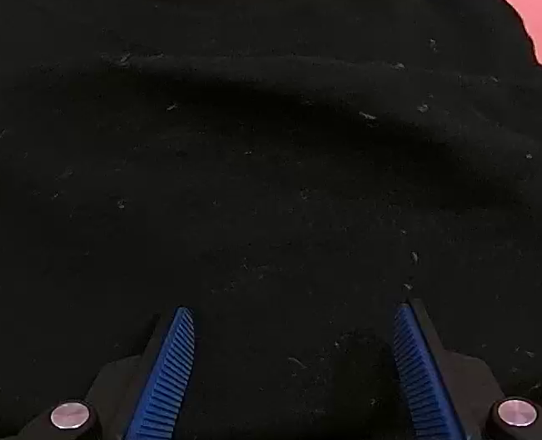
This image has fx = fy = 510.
please estimate depth for the surface at (156, 283)
Give it in m. Round it.
Answer: 0.12
please estimate depth for the surface at (53, 114)
Give it in m. Round it.
Answer: 0.13
please estimate depth for the surface at (495, 133)
Give it in m. Round it.
Answer: 0.15
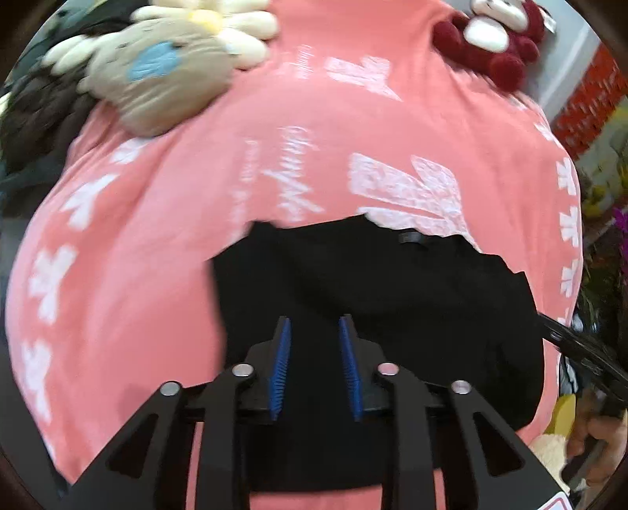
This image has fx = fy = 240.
please estimate depth for the surface at (489, 260)
Give it in m. Round it.
Answer: 0.28
please estimate depth for the surface at (188, 208)
Give it in m. Round it.
Answer: 0.26
please estimate depth for the surface at (484, 118)
Give it in m. Round it.
Answer: 0.51
